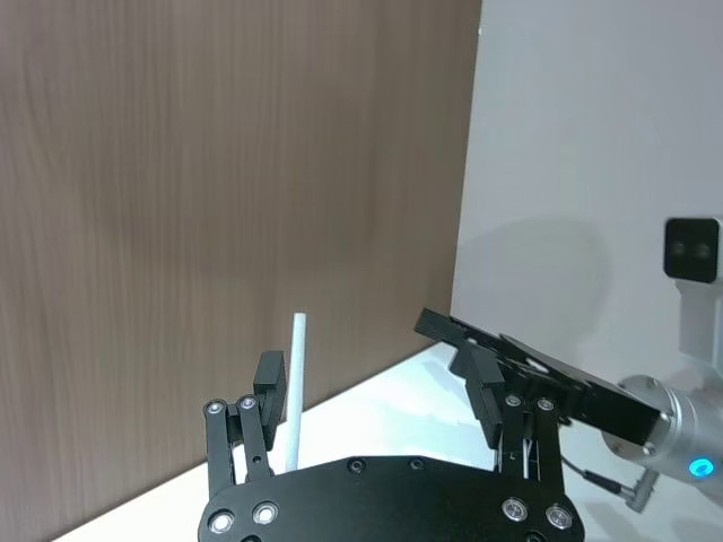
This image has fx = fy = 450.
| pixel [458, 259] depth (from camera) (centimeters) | 84.6 |
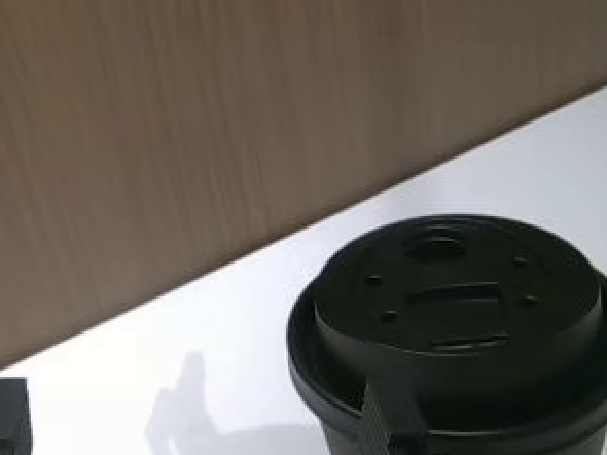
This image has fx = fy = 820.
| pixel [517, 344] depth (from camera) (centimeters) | 19.9 |
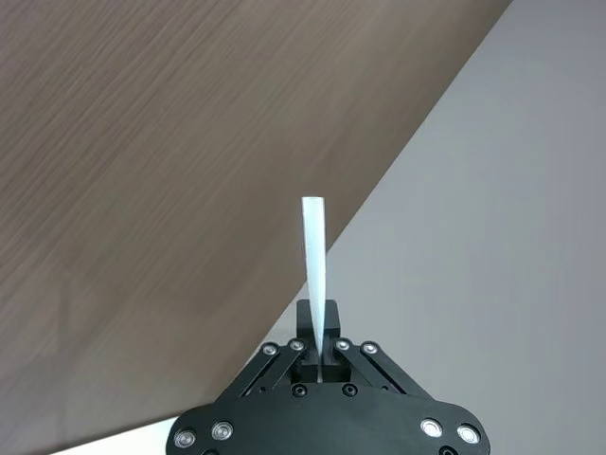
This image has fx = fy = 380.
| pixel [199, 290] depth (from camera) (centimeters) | 43.6 |
